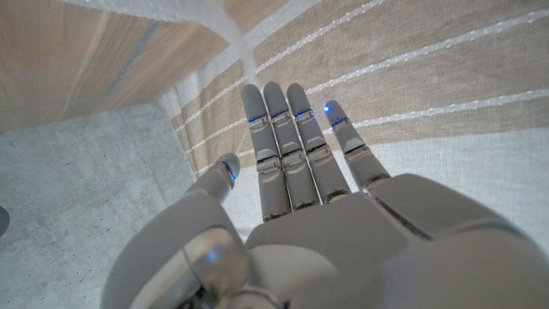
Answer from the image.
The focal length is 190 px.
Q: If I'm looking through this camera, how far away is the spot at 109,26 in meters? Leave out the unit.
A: 0.307
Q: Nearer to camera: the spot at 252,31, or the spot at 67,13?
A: spot at 67,13
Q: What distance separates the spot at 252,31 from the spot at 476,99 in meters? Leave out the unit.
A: 0.508
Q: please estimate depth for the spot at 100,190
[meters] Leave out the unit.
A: 0.748
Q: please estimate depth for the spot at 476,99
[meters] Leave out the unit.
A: 0.341
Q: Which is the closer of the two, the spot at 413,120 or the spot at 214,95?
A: spot at 413,120
